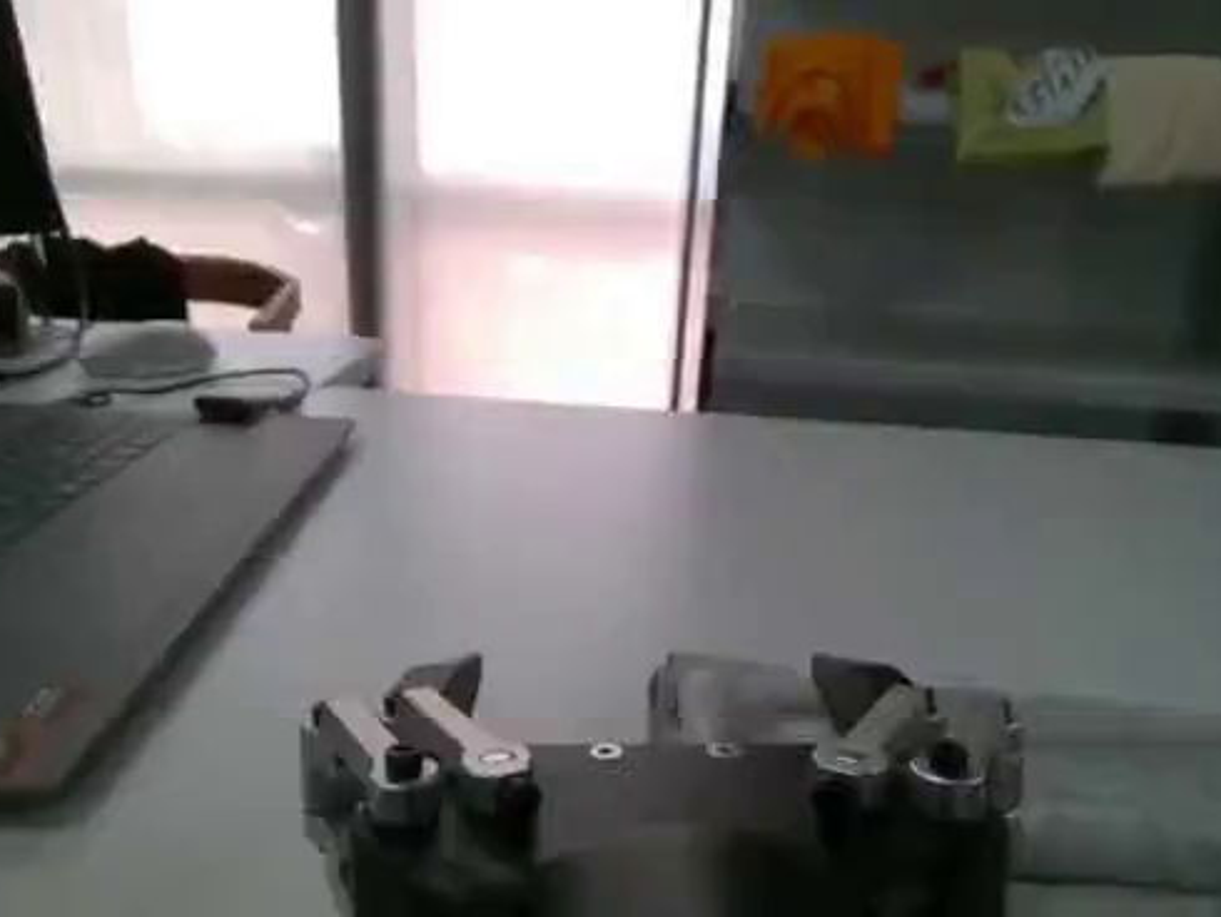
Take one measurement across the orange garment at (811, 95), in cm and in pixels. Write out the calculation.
True size ≈ 18.0 cm
Edges: (758, 95), (898, 95)
Size in pixels = 898 - 758 = 140 px
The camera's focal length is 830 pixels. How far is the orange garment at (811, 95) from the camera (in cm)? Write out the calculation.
Depth = focal length × true size / size in pixels = 830 × 18.0 / 140 = 106.7 cm
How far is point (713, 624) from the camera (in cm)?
35.1
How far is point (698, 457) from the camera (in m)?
0.563
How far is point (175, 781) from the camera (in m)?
0.246
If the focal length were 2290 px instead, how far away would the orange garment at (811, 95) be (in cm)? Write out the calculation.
Depth = focal length × true size / size in pixels = 2290 × 18.0 / 140 = 294.4 cm
